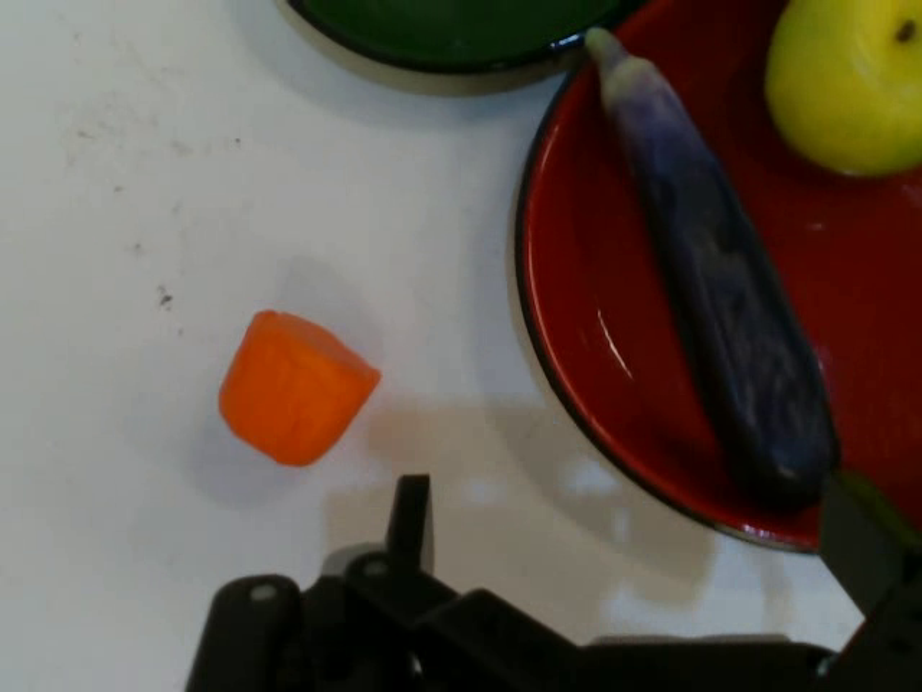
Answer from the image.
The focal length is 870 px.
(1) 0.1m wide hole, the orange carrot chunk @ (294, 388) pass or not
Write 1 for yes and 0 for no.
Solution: 1
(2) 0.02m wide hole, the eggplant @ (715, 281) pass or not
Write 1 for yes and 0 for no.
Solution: 0
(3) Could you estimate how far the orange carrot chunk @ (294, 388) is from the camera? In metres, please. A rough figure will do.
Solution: 0.35m
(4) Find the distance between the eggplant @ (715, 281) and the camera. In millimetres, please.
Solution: 341mm
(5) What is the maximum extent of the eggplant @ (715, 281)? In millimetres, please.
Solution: 184mm
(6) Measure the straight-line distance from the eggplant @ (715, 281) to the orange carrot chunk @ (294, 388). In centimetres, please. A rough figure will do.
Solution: 17cm
